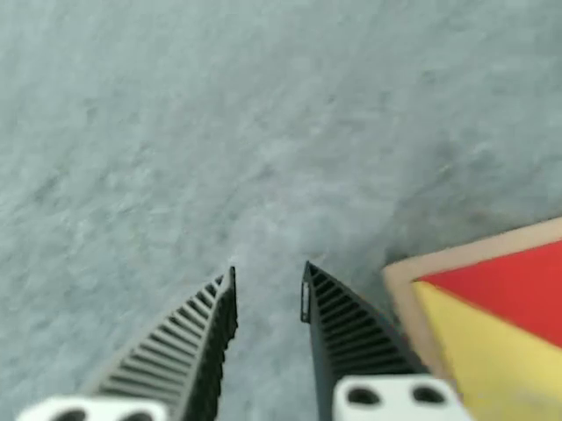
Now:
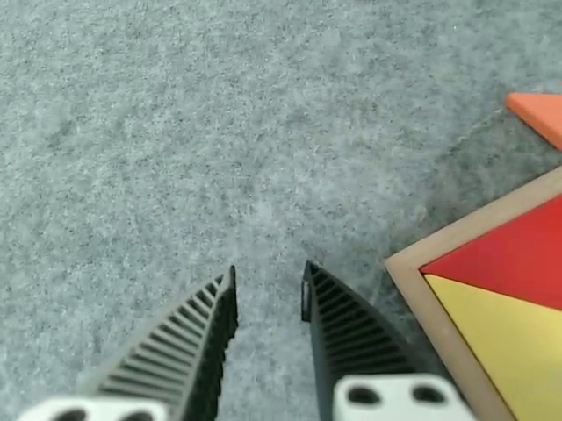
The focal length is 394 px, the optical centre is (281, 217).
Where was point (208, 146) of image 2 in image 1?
[187, 197]
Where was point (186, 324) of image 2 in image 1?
on the gripper
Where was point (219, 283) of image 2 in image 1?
on the gripper
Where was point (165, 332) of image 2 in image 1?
on the gripper
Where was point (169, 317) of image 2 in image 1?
on the gripper
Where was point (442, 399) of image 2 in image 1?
on the gripper
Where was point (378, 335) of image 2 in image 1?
on the gripper
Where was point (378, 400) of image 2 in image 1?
on the gripper
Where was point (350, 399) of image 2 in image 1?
on the gripper
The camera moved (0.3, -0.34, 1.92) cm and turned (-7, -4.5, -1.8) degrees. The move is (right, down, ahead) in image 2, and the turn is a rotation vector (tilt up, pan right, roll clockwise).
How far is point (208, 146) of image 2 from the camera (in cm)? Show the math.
Same point in image 1: (187, 197)
Lens distortion: small
Corrected for the turn = (187, 197) rotated by (7, 4.5, 1.8) degrees = (220, 146)
Shift in x = 220 - 208 = 12 px
Pixels from centre = 220 - 281 = -61 px
Depth = (focal length × move right - pixels from centre × move ahead) / shift = (394 × 0.3 - (-61) × 1.92) / 12 = (118.2 - (-117.12)) / 12 = 235.32 / 12 = 19.6 cm
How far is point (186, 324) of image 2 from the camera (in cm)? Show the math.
Same point in image 1: it moves with the camera, so can't triangulate
Depth by eye ≈ 10.0 cm
